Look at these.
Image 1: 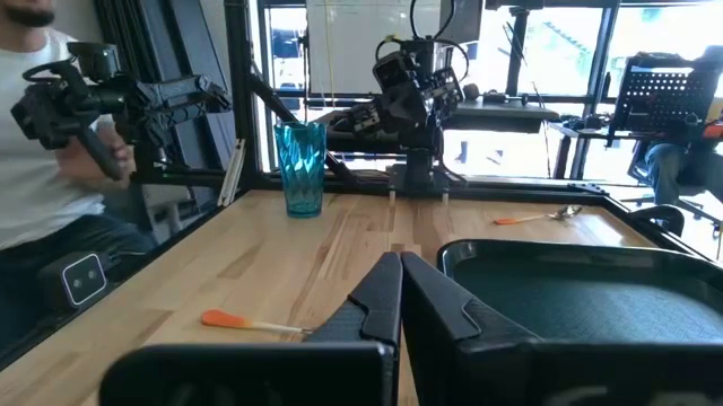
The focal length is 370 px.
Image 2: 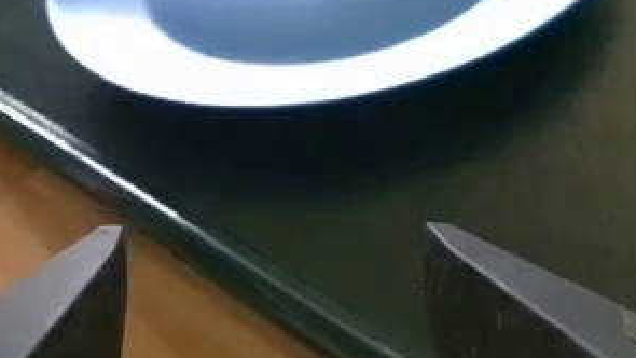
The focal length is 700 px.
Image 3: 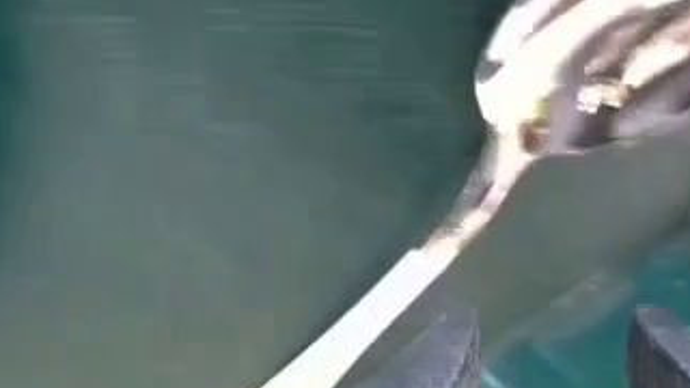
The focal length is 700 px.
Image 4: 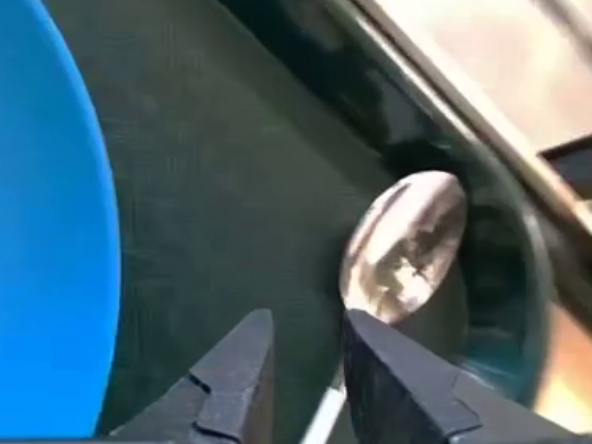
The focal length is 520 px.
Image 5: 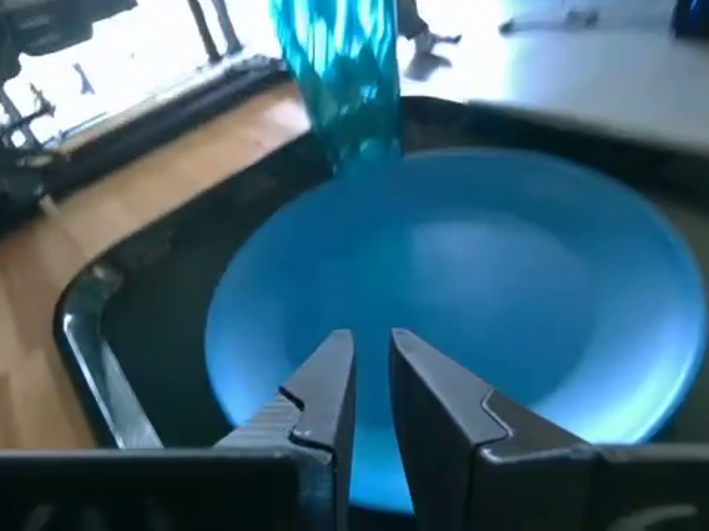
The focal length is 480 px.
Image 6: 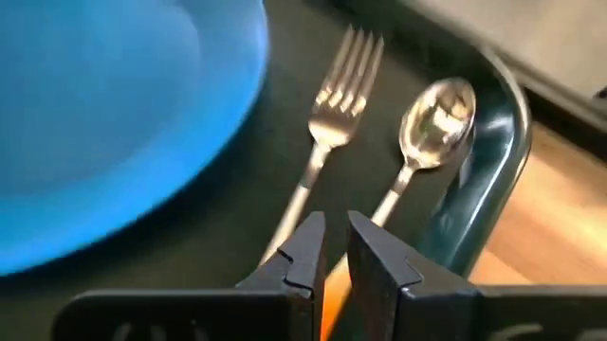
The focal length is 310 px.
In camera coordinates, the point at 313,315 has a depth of 6.7 cm.
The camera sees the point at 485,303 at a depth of 3.6 cm.
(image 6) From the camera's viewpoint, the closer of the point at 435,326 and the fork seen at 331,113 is the point at 435,326.
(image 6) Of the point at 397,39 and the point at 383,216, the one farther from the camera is the point at 397,39.
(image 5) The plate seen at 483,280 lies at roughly 27.3 cm from the camera.
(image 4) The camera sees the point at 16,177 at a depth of 12.3 cm.
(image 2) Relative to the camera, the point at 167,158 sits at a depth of 24.6 cm.
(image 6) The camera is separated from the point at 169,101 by 16.5 cm.
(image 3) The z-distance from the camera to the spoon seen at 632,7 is 8.8 cm.
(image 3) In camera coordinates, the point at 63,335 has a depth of 13.2 cm.
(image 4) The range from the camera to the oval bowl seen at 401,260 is 16.7 cm.
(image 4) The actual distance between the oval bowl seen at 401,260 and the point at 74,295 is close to 9.9 cm.
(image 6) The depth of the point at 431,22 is 19.8 cm.
